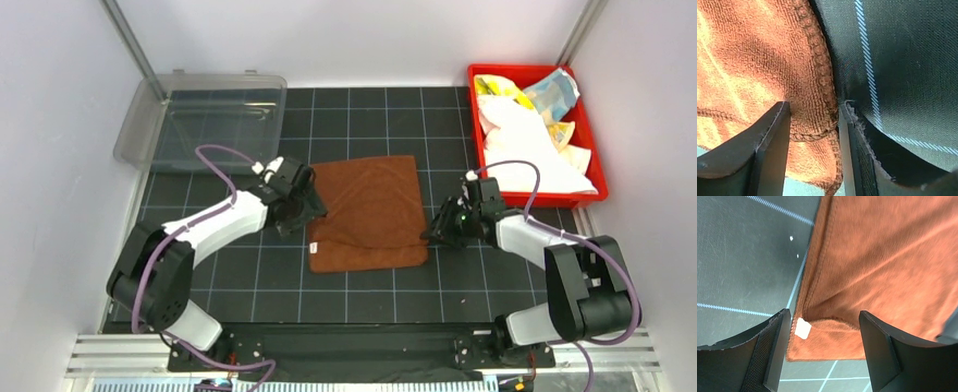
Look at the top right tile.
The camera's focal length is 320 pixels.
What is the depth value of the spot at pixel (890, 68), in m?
0.128
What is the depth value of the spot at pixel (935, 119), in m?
0.129
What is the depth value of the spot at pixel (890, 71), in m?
0.128
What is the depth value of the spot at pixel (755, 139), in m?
0.096
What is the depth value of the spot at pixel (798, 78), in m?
0.151
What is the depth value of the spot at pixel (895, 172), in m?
0.074
